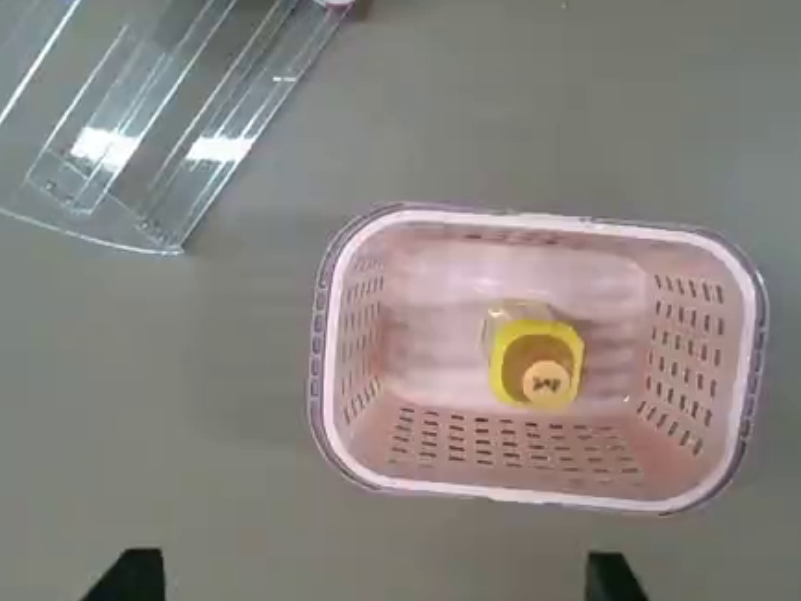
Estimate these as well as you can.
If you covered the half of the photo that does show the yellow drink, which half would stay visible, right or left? left
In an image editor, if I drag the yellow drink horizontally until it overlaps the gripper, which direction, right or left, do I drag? left
